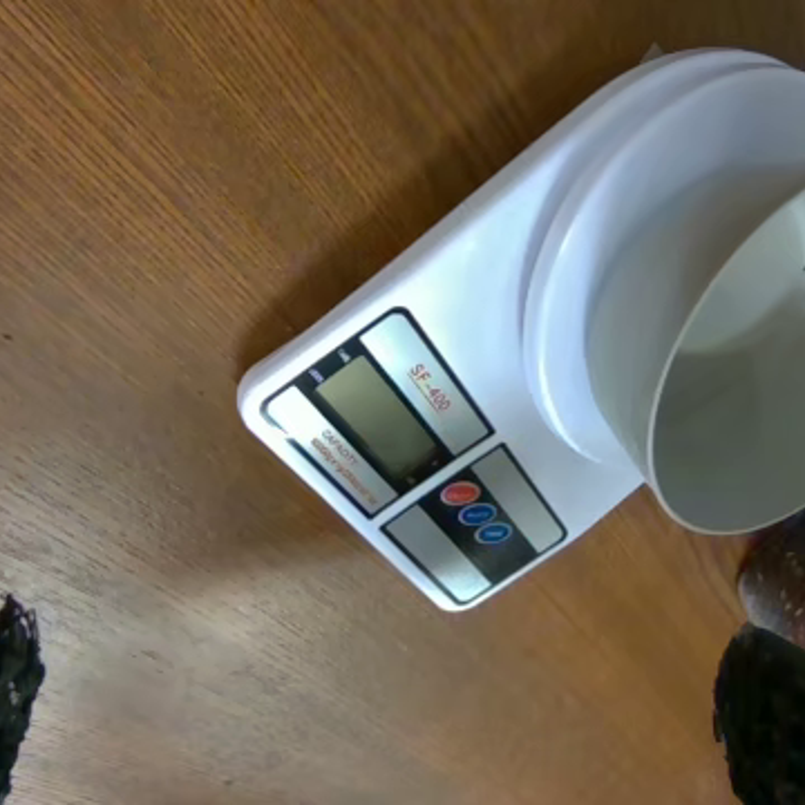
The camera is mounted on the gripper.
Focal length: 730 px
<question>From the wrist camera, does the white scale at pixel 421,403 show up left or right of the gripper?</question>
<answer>Right.</answer>
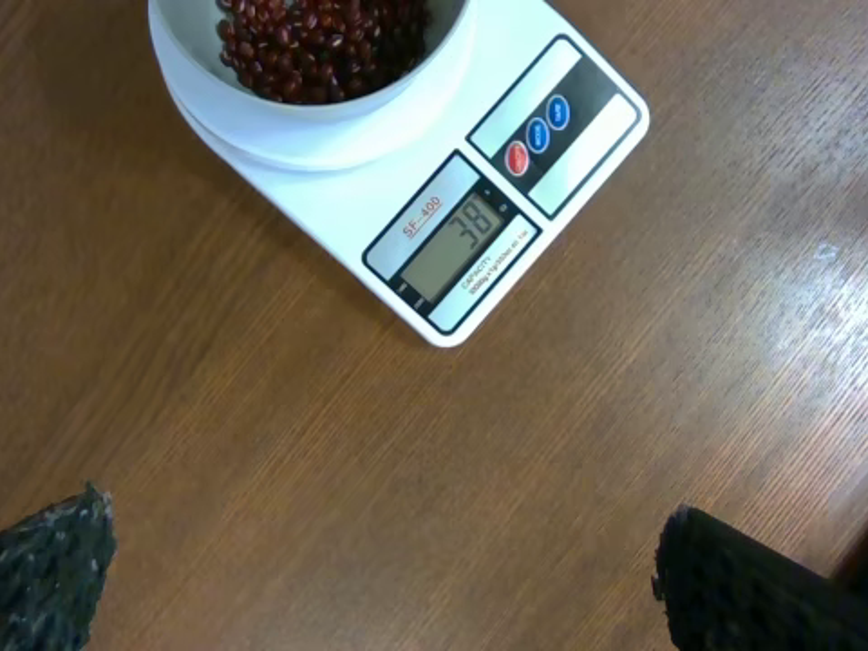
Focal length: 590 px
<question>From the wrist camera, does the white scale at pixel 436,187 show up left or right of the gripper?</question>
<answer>Right.</answer>
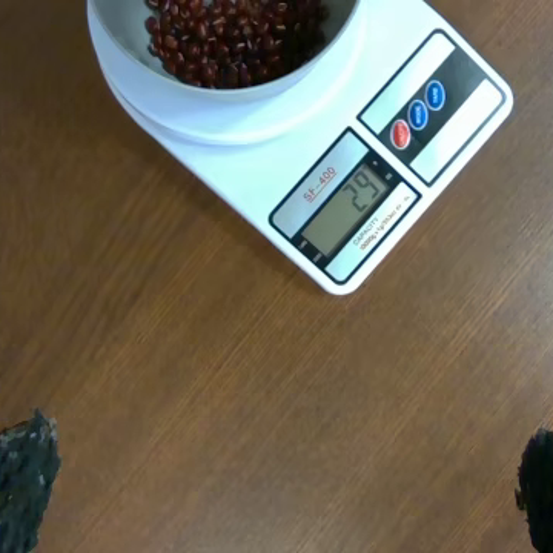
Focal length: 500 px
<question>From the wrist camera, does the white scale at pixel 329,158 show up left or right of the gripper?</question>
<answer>Right.</answer>
